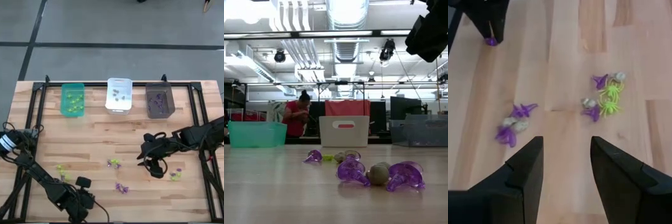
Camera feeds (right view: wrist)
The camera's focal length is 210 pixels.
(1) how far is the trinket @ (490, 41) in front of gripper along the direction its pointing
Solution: Approx. 27.8 cm
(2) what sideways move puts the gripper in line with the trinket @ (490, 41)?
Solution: Left 11.7 cm
